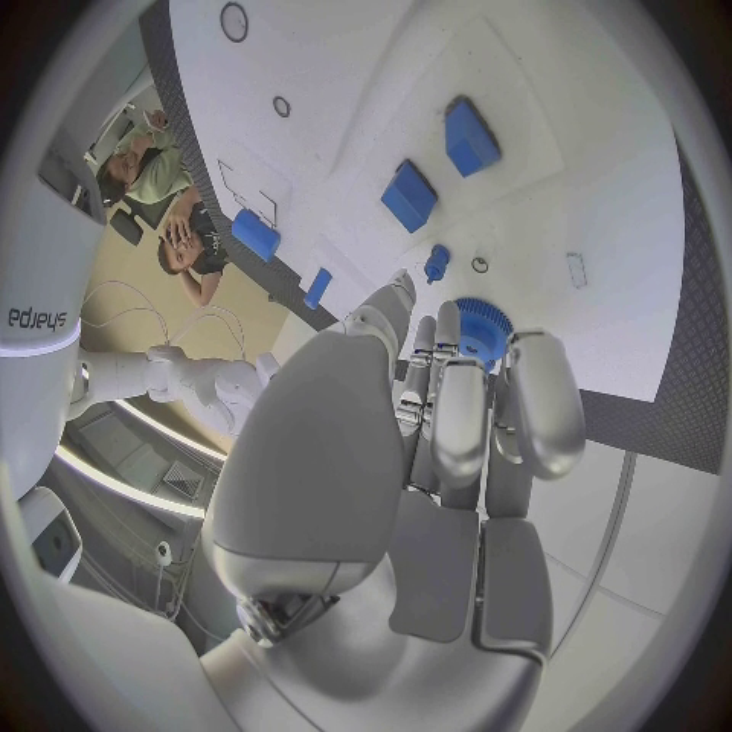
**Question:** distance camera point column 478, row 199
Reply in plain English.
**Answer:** Roughly 7.4 centimetres.

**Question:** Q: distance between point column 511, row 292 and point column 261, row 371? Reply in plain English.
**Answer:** Straight line: 36.4 centimetres.

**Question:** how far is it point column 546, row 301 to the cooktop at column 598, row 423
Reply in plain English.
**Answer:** I can't tell, because I don't see any cooktop.

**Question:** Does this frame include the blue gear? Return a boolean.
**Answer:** true

